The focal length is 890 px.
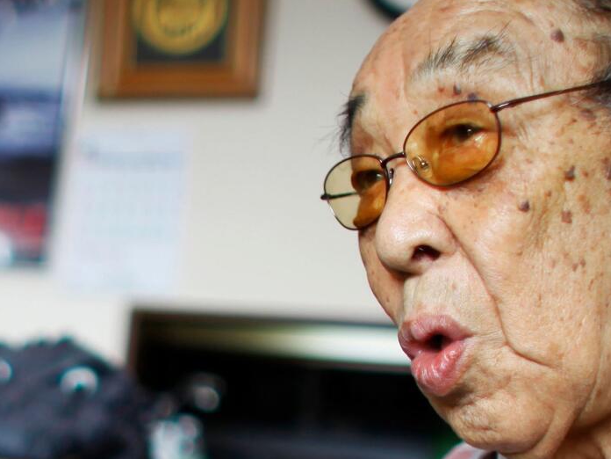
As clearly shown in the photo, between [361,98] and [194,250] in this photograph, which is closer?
[361,98]

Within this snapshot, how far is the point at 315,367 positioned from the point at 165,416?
0.37 metres

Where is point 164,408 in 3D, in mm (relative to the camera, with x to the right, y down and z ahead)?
(-257, 325, 1634)

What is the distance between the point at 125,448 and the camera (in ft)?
4.78

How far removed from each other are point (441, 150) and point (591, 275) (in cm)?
13

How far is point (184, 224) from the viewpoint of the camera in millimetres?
2041

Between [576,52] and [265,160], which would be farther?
[265,160]

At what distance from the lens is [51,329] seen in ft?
6.88

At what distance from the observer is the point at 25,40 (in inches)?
87.3

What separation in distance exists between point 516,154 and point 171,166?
1.54 metres

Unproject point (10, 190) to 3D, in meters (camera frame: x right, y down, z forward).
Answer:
(-0.72, -0.10, 2.18)

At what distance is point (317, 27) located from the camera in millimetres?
1958

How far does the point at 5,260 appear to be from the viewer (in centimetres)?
216

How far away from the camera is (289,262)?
1951mm

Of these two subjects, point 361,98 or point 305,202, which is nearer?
point 361,98

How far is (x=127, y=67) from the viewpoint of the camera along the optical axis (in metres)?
2.08

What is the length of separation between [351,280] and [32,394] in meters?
0.72

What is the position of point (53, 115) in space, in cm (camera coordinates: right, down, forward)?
(-61, -28, 217)

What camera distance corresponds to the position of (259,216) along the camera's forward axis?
1.99 m

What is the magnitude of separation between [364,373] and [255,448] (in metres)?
0.29

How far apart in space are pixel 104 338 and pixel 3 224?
39 cm
